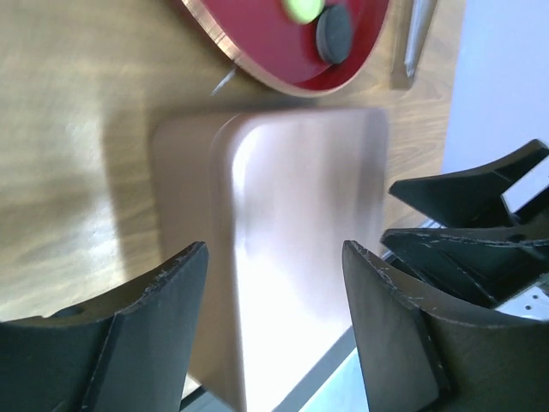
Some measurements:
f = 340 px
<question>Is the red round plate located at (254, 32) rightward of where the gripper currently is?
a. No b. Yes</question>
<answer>a</answer>
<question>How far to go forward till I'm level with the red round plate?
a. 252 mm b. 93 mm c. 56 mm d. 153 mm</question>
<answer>d</answer>
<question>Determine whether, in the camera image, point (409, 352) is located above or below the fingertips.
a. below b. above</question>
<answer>a</answer>
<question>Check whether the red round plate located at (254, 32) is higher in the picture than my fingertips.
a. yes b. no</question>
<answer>a</answer>
